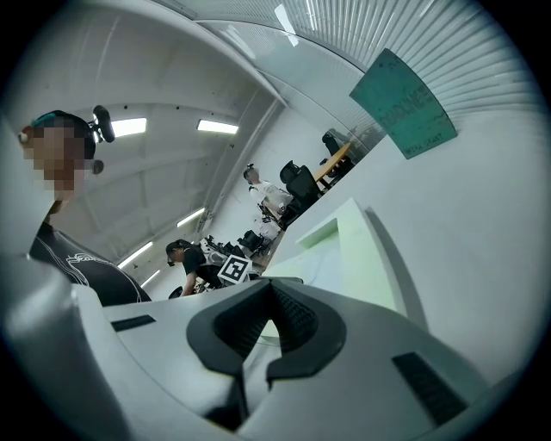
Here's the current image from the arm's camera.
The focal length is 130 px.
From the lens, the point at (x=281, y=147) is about 3.65 metres away.
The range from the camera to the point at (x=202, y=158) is 3.61 metres.
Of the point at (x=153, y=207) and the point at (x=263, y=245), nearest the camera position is the point at (x=153, y=207).
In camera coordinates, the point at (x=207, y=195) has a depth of 4.34 metres.
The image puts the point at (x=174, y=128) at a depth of 2.09 metres.
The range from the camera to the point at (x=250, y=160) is 4.14 metres.
